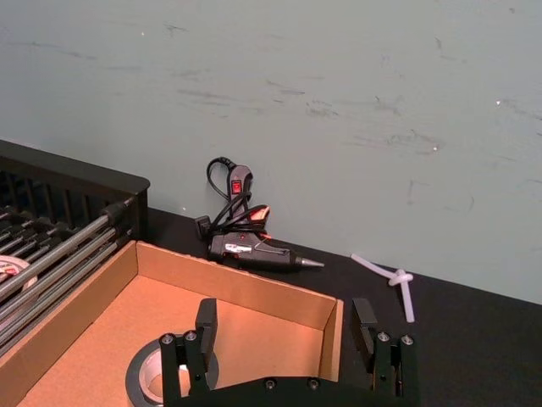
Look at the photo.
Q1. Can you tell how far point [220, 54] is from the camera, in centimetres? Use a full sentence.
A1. Point [220, 54] is at a depth of 33.1 centimetres.

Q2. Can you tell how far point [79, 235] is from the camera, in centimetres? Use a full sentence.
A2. Point [79, 235] is at a depth of 25.0 centimetres.

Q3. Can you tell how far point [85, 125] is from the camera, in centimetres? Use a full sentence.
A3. Point [85, 125] is at a depth of 41.2 centimetres.

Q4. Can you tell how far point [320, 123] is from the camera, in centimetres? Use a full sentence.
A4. Point [320, 123] is at a depth of 33.6 centimetres.

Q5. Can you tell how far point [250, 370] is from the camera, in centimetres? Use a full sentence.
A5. Point [250, 370] is at a depth of 25.8 centimetres.

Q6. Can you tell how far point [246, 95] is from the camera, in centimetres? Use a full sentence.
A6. Point [246, 95] is at a depth of 34.3 centimetres.

